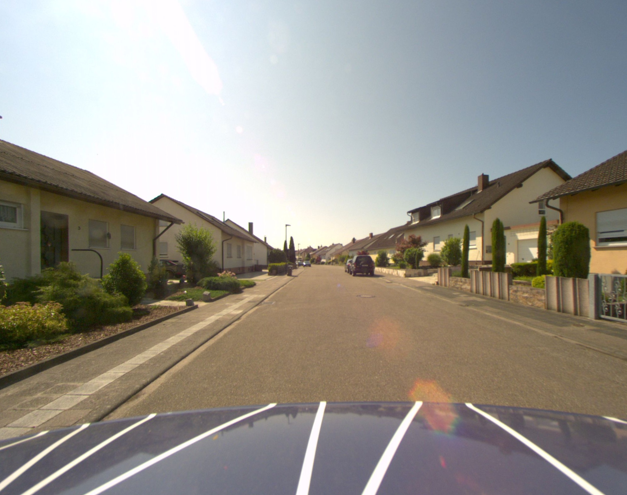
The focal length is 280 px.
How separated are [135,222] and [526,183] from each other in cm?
2676

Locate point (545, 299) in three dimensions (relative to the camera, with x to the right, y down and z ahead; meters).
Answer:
(6.41, 1.43, 7.54)

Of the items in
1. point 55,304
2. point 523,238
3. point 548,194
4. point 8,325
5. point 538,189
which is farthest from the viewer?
point 538,189

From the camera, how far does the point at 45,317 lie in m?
5.45

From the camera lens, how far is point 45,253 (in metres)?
10.1

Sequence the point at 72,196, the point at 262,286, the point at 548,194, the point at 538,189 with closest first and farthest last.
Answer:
the point at 72,196, the point at 548,194, the point at 262,286, the point at 538,189

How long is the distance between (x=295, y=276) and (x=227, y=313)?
56.4 ft

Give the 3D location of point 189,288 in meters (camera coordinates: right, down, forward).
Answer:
(-5.92, 1.98, 13.80)

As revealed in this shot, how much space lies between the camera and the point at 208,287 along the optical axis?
1247cm

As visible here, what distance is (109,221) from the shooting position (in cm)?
1292

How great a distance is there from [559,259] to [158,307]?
12874 millimetres

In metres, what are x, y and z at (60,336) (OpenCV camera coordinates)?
(-4.58, 1.63, 5.26)

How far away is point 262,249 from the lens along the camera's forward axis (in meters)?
47.7

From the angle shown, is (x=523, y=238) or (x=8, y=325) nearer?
(x=8, y=325)

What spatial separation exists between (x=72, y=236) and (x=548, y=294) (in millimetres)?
15968

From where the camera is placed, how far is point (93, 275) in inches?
467

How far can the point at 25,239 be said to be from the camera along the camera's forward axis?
875 centimetres

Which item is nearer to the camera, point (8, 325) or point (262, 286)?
point (8, 325)

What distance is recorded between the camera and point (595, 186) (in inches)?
377

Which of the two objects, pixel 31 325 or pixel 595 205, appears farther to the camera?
pixel 595 205

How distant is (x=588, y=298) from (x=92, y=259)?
1636 cm

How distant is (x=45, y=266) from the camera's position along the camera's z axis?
399 inches

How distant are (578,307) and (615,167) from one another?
795cm
